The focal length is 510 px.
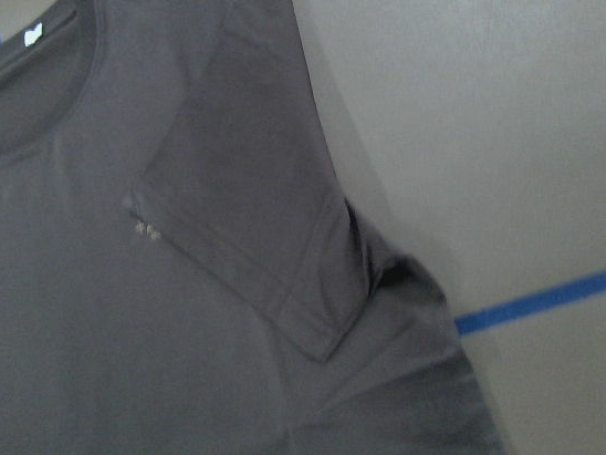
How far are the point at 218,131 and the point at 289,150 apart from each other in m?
0.051

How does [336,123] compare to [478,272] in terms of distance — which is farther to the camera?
[336,123]

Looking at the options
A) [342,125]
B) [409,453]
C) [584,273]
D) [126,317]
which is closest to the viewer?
[584,273]

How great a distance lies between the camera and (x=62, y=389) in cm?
35.4

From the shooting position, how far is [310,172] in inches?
11.83

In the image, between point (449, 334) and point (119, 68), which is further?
point (119, 68)

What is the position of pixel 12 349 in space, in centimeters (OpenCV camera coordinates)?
(-21.2, 8.9, 37.2)

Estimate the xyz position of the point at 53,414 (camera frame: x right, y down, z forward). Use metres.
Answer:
(-0.173, 0.130, 0.355)

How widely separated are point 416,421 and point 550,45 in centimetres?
20.7

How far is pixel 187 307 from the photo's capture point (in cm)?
32.4

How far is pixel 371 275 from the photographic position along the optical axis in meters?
0.283

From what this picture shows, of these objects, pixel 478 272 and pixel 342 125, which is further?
pixel 342 125

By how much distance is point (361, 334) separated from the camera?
11.17 inches

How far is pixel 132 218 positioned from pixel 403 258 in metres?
0.183

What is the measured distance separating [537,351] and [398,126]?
137 millimetres

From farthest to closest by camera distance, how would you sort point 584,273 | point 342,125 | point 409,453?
1. point 342,125
2. point 409,453
3. point 584,273

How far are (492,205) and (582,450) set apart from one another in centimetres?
12.4

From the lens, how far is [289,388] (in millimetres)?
296

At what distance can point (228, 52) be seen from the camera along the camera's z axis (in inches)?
12.85

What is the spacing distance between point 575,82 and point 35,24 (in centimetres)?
37.5

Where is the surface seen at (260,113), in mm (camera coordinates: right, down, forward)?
(-26, -70, 314)

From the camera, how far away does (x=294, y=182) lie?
303mm

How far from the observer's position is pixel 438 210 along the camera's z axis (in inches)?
10.88
